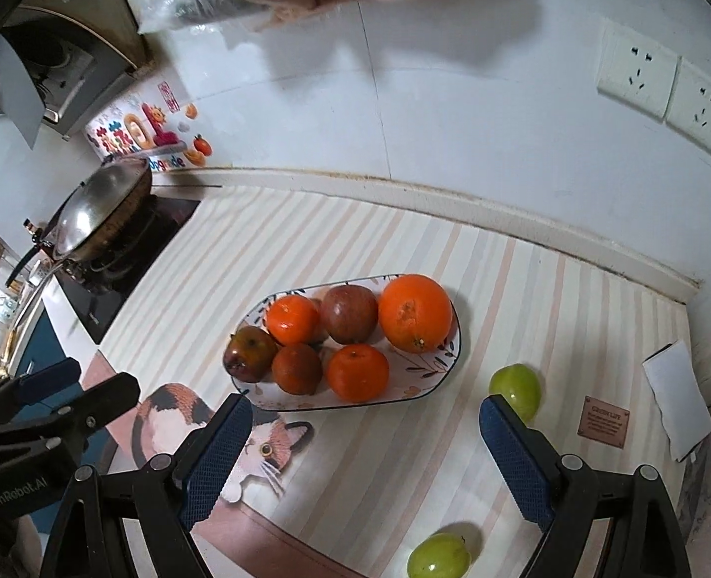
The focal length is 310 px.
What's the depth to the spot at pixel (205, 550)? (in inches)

9.6

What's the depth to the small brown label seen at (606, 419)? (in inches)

9.8

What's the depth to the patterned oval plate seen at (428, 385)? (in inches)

11.9

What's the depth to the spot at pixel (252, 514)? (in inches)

10.6

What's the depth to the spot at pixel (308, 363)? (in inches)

12.3

